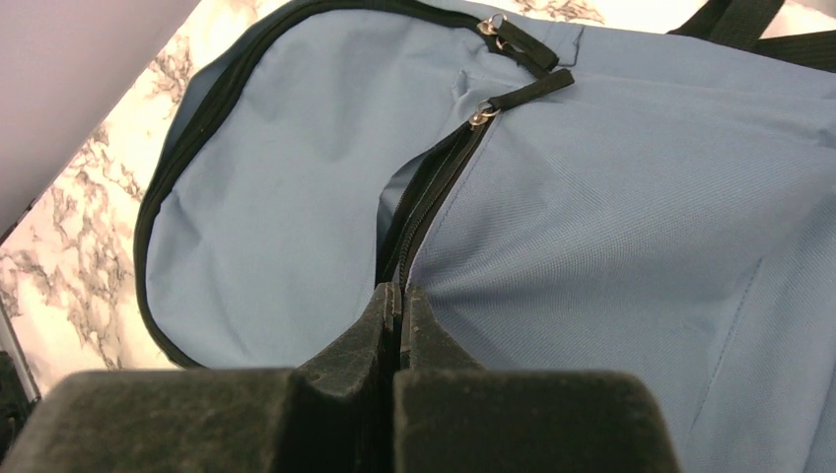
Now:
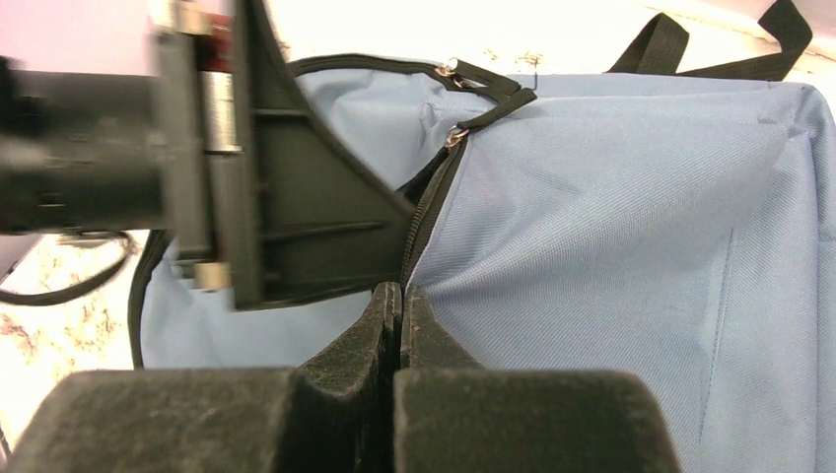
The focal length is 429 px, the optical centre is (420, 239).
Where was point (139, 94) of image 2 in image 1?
moved
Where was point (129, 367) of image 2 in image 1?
[136, 319]
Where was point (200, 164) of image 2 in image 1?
moved
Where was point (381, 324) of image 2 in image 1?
on the gripper
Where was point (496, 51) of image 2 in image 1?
[530, 0]
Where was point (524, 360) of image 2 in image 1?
hidden
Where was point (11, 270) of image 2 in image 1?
[29, 207]
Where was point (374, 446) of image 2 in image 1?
on the gripper
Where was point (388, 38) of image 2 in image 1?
out of view
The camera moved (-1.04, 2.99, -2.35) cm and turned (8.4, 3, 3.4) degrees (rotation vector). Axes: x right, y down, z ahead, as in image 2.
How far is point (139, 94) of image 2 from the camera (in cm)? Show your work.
Match in image 1: it moved, so can't triangulate
Estimated depth ≈ 13.9 cm
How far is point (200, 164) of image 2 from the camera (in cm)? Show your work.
Match in image 1: it moved, so can't triangulate
Estimated depth ≈ 13.0 cm
